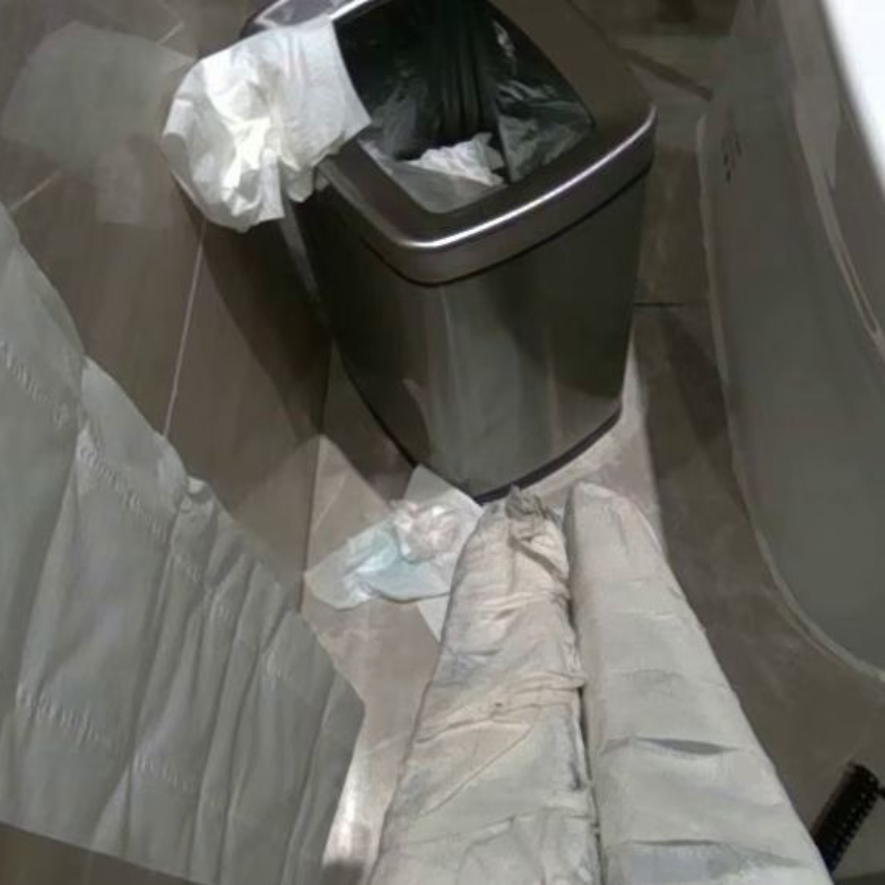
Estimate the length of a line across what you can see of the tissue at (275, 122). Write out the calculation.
Actual span ≈ 10.8 cm
Edge pixels: (171, 166), (354, 90)
Apparent span = √((354 − 171)² + (166 − 90)²) = 198 px
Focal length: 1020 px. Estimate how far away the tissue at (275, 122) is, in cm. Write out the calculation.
Depth = focal length × actual span ÷ apparent span = 1020 × 10.8 ÷ 198 = 55.6 cm
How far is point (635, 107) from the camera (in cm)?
56.9
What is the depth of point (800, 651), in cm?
74.0
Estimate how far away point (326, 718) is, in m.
0.413
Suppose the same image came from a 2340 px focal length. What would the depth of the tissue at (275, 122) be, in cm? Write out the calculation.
Depth = focal length × actual span ÷ apparent span = 2340 × 10.8 ÷ 198 = 127.6 cm
